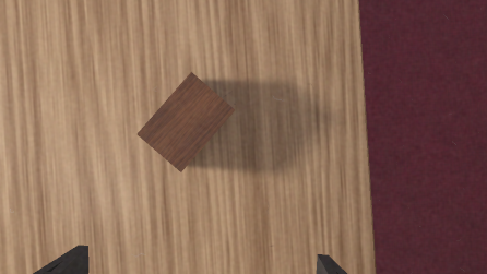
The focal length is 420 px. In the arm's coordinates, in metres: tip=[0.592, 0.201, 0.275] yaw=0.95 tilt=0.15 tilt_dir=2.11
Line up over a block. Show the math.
Block: pixel (186, 121)
Spot straight below the gripper: (206, 179)
Offset right in the picture ≈ -0.016 m
Offset up in the picture ≈ 0.052 m
Picture right, in the arm's axes = (cos(yaw), sin(yaw)) = (cos(0.95), sin(0.95)) = (0.582, 0.813)
Picture up, in the arm's axes = (-sin(yaw), cos(yaw)) = (-0.813, 0.582)
Move = offset right × picture right + offset up × picture up = -0.016 × (0.582, 0.813) + 0.052 × (-0.813, 0.582) = (-0.052, 0.017) m
Target = tip + move = (0.592, 0.201) + (-0.052, 0.017) = (0.540, 0.218) m
Length of the move = √((-0.052)² + 0.017²) = 0.055 m
Lined up before moving (within 0.02 m)? 0.055 ≥ 0.02, so no
